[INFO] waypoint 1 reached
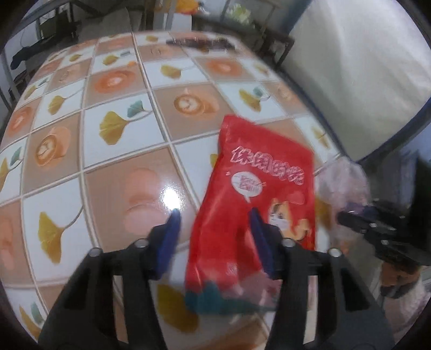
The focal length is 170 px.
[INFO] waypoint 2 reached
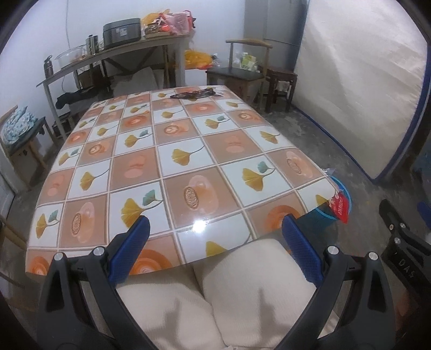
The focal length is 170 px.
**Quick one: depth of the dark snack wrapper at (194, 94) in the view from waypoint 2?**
about 21.5 inches

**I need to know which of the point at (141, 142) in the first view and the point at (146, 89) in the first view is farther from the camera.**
the point at (146, 89) in the first view

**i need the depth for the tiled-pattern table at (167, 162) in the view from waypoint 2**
about 11.7 inches

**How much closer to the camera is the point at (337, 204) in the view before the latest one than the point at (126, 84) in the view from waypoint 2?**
39.9 inches

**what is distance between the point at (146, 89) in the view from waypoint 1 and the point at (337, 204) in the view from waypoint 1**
about 11.2 inches

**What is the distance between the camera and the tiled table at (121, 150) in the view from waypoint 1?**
about 5.9 inches

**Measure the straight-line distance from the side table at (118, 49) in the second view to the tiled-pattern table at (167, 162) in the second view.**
about 38.5 inches

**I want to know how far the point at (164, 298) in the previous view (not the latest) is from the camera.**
about 4.0 inches

